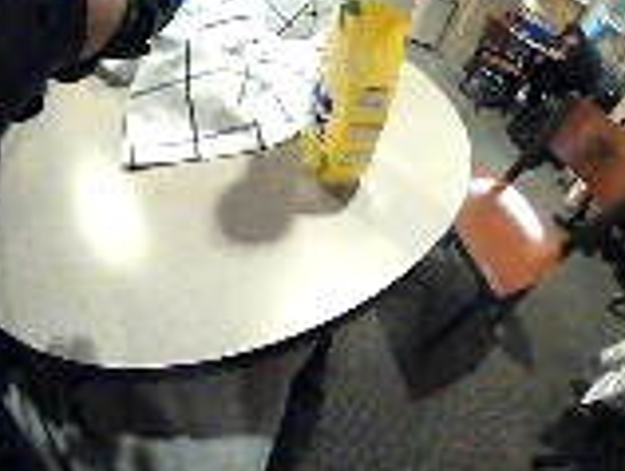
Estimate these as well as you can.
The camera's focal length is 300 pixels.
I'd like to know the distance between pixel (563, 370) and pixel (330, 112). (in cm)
The distance is about 140.6 centimeters.
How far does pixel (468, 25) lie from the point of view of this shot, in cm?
About 240.8 centimeters from the camera.
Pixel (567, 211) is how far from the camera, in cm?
Looks like 154.3 centimeters.
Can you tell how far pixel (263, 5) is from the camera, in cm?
Roughly 39.5 centimeters.
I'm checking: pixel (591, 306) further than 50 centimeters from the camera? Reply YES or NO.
YES
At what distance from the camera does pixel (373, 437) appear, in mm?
About 781 millimeters.
